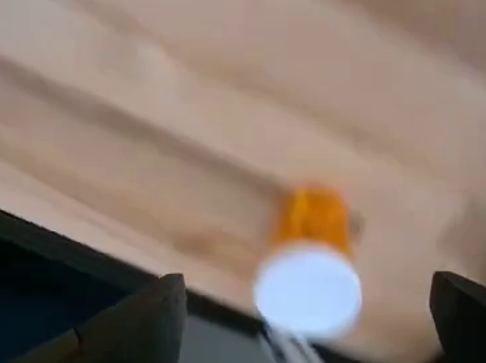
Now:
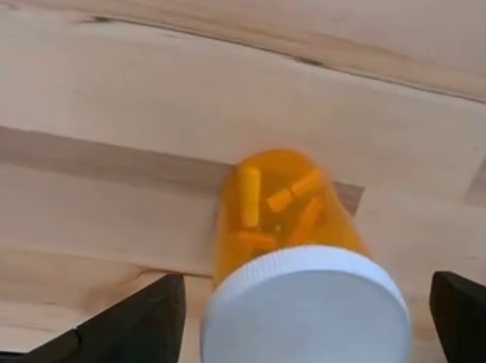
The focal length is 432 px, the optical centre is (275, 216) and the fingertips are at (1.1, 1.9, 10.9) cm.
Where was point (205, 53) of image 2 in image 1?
[293, 120]
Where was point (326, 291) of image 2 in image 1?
[324, 273]
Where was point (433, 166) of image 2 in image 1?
[414, 220]
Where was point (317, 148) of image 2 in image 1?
[344, 189]
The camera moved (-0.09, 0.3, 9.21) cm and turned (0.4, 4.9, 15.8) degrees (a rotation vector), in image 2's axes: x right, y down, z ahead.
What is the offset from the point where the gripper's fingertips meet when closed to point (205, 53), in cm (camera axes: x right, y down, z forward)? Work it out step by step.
Match in image 1: (293, 120)
Lens distortion: small
Corrected for the turn = (293, 120) rotated by (-0.4, -4.9, -15.8) degrees = (230, 127)
Shift in y = 127 - 53 = 74 px
Pixels from centre = 127 - 216 = -89 px
Depth = (focal length · move down - pixels from centre · move ahead) / shift = (432 · 0.3 - (-89) · 9.21) / 74 = (129.6 - (-819.69)) / 74 = 949.29 / 74 = 12.8 cm
Right of the camera = (x - centre x) · depth / focal length = (205 - 275) · 12.8 / 432 = -2.1 cm
Down from the camera = (y - centre y) · depth / focal length = (53 - 216) · 12.8 / 432 = -4.8 cm
From the fingertips = (right, down, depth) - fingertips = (-2.1, -4.8, 12.8) - (1.1, 1.9, 10.9) = (-3.2, -6.7, 1.9) cm
Is that point where the fingertips would close? no
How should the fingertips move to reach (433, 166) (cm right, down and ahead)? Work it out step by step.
Match in image 1: (414, 220)
Lens distortion: small
Corrected for the turn = (414, 220) rotated by (-0.4, -4.9, -15.8) degrees = (371, 191)
Shift in x = 371 - 433 = -62 px
Pixels from centre = 371 - 275 = 96 px
Depth = (focal length · move right - pixels from centre · move ahead) / shift = (432 · (-0.09) - 96 · 9.21) / (-62) = (-38.88 - 884.16) / (-62) = -923.04 / (-62) = 14.9 cm
Right of the camera = (x - centre x) · depth / focal length = (433 - 275) · 14.9 / 432 = 5.4 cm
Down from the camera = (y - centre y) · depth / focal length = (166 - 216) · 14.9 / 432 = -1.7 cm
From the fingertips = (right, down, depth) - fingertips = (5.4, -1.7, 14.9) - (1.1, 1.9, 10.9) = (4.3, -3.6, 4.0) cm
Is that point where the fingertips would close? no
